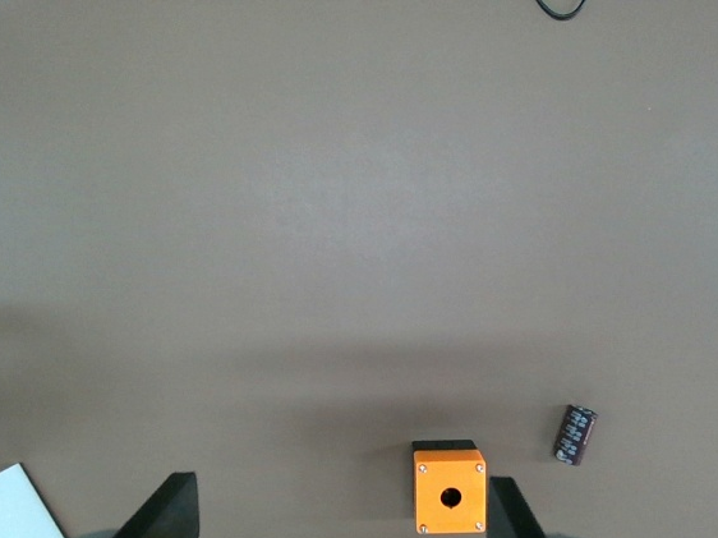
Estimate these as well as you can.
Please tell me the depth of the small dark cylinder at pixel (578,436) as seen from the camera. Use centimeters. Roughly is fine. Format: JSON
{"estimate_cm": 54}

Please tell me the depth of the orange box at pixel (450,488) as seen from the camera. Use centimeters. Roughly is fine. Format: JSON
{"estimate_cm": 53}

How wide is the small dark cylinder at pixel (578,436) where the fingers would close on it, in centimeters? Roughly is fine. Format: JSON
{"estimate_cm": 3}

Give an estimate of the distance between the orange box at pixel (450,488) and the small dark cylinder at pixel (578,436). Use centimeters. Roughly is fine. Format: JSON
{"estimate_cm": 15}

